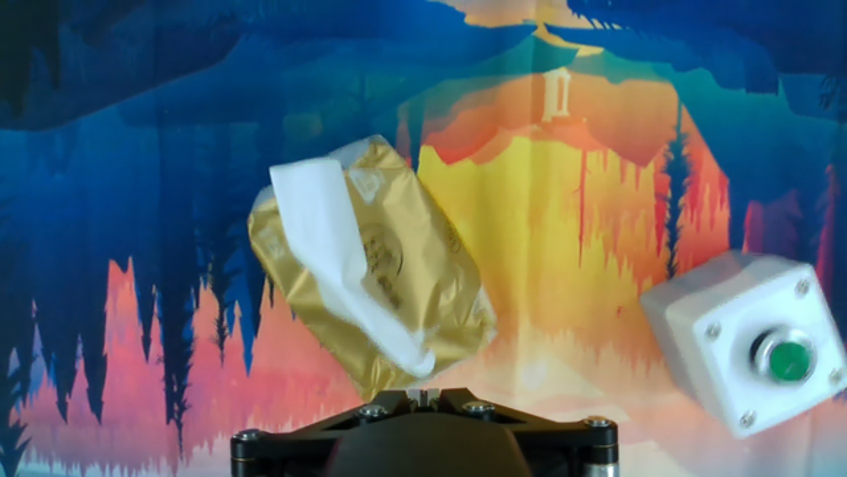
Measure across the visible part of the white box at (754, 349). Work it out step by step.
True size ≈ 9.8 cm
Opposite edges: (715, 259), (785, 420)
Size in pixels = √((785 − 715)² + (420 − 259)²) = 176 px
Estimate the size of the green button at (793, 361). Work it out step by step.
True size ≈ 2.1 cm
Opposite edges: (769, 361), (810, 361)
Size in pixels = 810 − 769 = 41 px
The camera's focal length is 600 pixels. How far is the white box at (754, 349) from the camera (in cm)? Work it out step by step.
Depth = focal length × true size ÷ size in pixels = 600 × 9.8 ÷ 176 = 33.4 cm
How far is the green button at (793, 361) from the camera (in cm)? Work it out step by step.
Depth = focal length × true size ÷ size in pixels = 600 × 2.1 ÷ 41 = 30.7 cm
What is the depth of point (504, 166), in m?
0.362
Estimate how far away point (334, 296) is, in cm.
30.0
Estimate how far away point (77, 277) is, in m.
0.360
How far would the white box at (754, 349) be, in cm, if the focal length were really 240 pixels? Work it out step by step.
Depth = focal length × true size ÷ size in pixels = 240 × 9.8 ÷ 176 = 13.4 cm
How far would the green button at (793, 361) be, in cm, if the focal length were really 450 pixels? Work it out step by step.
Depth = focal length × true size ÷ size in pixels = 450 × 2.1 ÷ 41 = 23.0 cm
